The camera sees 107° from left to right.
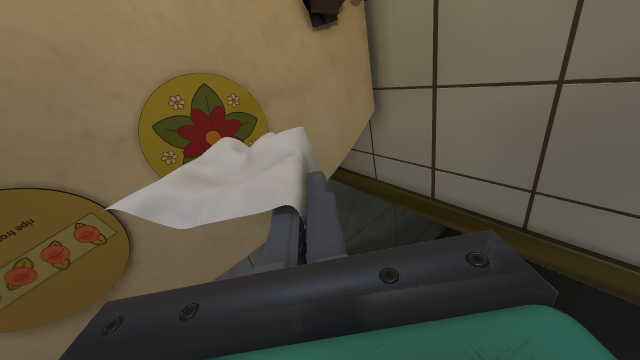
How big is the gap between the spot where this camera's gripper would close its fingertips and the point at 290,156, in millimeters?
27

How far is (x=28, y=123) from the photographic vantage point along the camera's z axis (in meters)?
0.220

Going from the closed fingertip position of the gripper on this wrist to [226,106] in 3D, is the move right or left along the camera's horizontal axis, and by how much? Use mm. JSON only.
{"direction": "left", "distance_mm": 116}

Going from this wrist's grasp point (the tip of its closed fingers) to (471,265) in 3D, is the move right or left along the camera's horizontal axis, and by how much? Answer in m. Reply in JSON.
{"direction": "right", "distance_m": 0.042}

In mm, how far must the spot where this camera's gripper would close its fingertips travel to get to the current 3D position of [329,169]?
306

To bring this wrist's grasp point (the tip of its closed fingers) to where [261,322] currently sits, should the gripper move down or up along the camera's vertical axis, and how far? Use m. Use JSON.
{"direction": "down", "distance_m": 0.028}

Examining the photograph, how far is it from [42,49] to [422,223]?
2596 millimetres

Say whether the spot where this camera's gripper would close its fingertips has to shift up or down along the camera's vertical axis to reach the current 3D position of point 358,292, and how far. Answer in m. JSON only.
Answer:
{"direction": "down", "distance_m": 0.022}

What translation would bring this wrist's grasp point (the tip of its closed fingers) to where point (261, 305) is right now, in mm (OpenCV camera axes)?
(-6, 26, -96)

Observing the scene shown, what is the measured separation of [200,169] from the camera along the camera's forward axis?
215 millimetres

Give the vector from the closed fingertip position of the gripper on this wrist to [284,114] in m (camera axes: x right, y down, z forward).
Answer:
(-0.048, -0.107, 0.218)

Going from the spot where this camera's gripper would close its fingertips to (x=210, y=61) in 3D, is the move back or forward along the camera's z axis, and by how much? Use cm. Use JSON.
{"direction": "forward", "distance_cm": 14.0}

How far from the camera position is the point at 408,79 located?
415 mm

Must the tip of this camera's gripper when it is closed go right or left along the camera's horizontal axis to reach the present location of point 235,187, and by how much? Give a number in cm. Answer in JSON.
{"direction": "left", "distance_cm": 4.2}

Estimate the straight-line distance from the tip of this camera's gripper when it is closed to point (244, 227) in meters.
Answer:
0.265

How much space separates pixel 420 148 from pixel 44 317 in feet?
1.882

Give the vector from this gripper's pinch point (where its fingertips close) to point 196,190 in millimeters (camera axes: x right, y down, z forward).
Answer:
(-82, 3, 20)

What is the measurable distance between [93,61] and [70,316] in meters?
0.287

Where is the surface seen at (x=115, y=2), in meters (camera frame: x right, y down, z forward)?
(-0.200, -0.174, 0.232)

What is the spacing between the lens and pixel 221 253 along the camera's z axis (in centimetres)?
36.9
